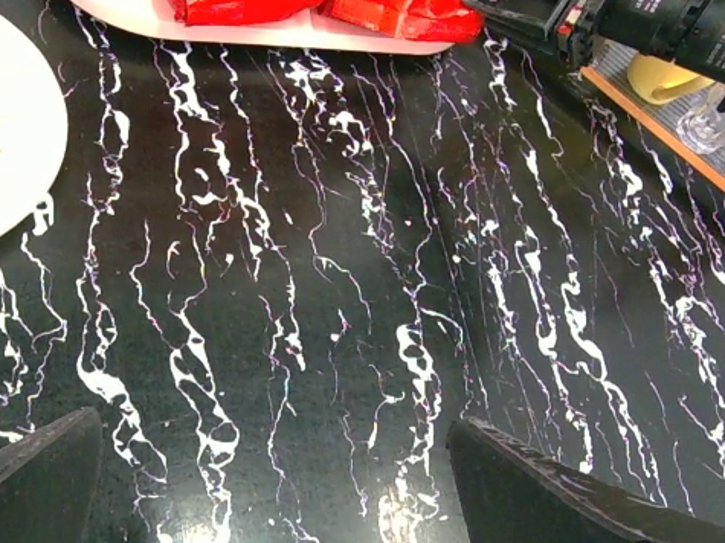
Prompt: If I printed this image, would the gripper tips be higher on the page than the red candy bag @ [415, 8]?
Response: no

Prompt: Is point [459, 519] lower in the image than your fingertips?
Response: yes

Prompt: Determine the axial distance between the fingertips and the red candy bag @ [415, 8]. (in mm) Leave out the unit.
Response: 426

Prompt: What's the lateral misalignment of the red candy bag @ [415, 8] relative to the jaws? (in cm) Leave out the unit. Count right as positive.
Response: 10.1

